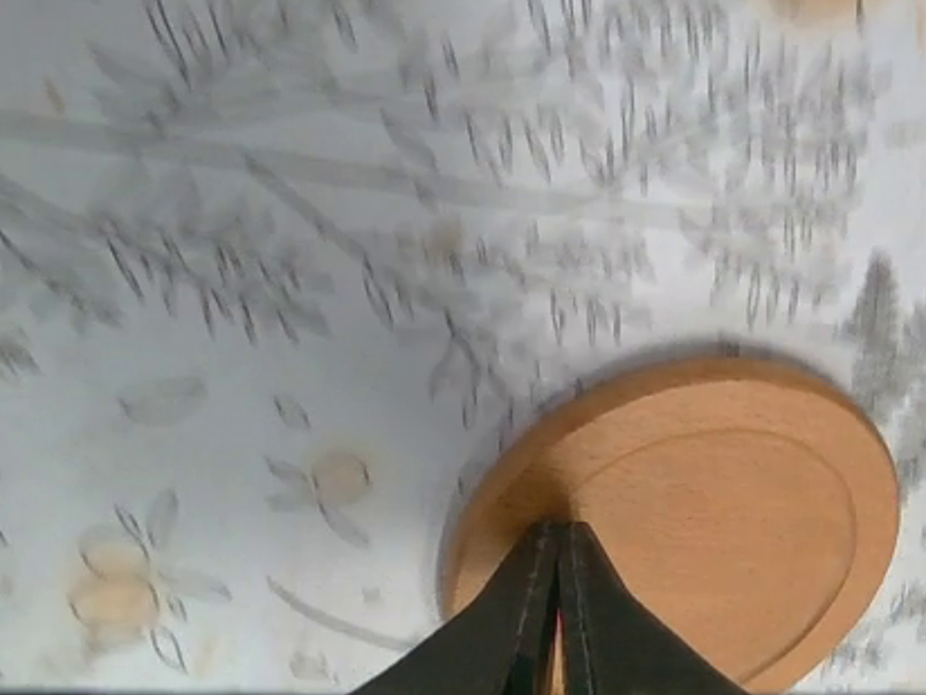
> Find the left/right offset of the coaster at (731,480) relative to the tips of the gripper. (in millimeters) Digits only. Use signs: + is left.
-31
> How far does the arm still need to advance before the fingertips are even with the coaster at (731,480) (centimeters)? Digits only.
0.9
